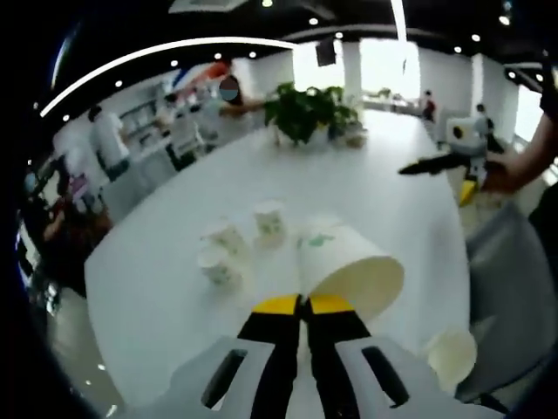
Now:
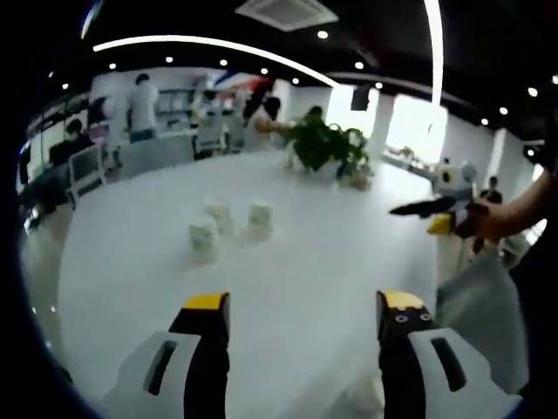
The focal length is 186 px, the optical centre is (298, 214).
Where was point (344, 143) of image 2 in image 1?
[329, 106]
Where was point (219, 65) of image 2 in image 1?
[170, 67]
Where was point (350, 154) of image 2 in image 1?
[337, 114]
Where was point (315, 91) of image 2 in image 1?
[275, 58]
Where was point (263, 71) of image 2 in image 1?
[217, 56]
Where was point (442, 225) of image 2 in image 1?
[469, 194]
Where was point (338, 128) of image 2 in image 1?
[317, 91]
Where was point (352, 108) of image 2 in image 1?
[320, 64]
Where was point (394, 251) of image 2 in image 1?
[415, 213]
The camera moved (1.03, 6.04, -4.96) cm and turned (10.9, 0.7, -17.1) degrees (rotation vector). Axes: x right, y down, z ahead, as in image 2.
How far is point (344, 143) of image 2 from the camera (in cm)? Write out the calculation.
Same point in image 1: (329, 106)
Lens distortion: too large to triangulate
Estimated depth ≈ 73.8 cm
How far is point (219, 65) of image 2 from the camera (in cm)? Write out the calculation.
Same point in image 1: (170, 67)
Lens distortion: too large to triangulate
Estimated depth ≈ 358.7 cm
